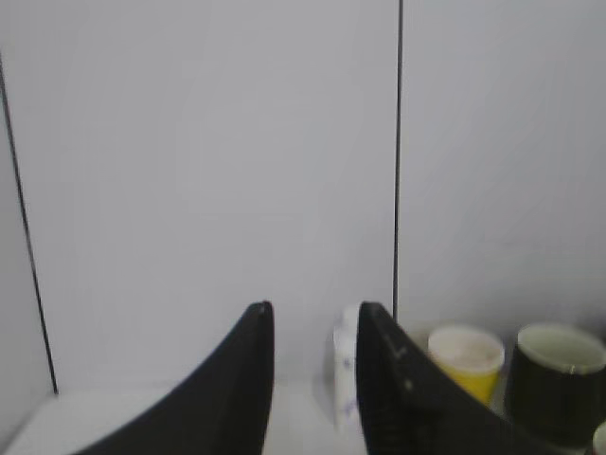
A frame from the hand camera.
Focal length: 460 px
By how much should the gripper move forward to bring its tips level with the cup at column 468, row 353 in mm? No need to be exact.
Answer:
303 millimetres
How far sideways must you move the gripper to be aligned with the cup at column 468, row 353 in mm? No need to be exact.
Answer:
right: 167 millimetres
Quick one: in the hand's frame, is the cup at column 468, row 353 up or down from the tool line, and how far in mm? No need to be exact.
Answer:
down: 240 millimetres
